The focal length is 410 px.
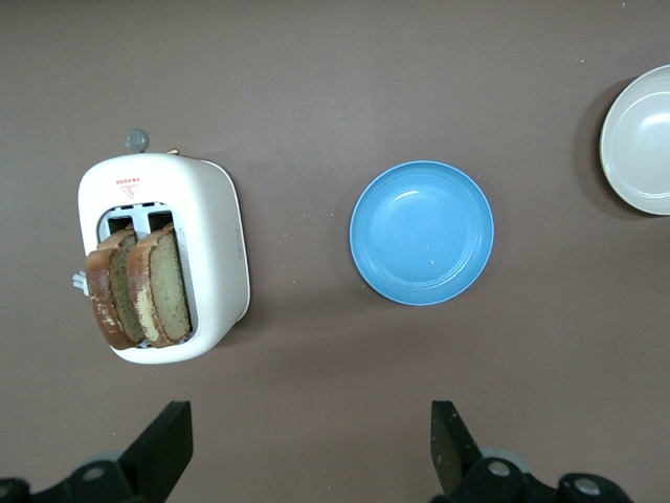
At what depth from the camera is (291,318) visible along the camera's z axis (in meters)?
0.590

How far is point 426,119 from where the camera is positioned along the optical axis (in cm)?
55.4

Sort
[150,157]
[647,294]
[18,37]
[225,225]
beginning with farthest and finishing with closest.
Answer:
[647,294], [18,37], [225,225], [150,157]

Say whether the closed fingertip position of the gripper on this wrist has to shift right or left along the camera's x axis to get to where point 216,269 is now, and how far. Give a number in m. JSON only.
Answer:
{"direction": "left", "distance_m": 0.120}

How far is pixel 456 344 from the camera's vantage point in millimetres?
599

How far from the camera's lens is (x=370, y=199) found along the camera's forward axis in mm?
553

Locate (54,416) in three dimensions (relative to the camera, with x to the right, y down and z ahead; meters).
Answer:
(-0.428, 0.243, 0.607)

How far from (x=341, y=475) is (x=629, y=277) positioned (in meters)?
0.524

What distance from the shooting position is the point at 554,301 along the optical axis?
59.2 cm

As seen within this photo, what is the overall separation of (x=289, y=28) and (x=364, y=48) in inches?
4.08

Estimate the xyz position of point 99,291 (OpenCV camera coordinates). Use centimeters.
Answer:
(-20.7, 3.1, 35.0)

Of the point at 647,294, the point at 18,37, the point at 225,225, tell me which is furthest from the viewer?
the point at 647,294

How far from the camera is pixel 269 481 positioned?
62.8cm

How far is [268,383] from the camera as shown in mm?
604

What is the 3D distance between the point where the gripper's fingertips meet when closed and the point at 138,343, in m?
0.294

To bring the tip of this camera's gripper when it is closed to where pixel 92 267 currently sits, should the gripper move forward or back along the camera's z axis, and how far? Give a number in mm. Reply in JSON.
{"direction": "forward", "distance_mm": 188}

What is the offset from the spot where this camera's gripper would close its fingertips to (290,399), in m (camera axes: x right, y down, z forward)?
(-0.062, 0.154, 0.444)

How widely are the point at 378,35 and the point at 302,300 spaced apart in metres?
0.377

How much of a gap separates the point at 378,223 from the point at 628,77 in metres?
0.394

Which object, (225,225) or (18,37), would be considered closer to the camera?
(225,225)

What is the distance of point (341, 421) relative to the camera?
0.614 m

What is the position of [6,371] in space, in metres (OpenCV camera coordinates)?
(-0.491, 0.171, 0.596)

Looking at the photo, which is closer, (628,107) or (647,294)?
(628,107)

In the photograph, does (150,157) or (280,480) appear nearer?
(150,157)

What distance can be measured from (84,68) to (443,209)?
0.521m

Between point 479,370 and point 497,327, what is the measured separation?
70 millimetres

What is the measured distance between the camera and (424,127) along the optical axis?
0.556m
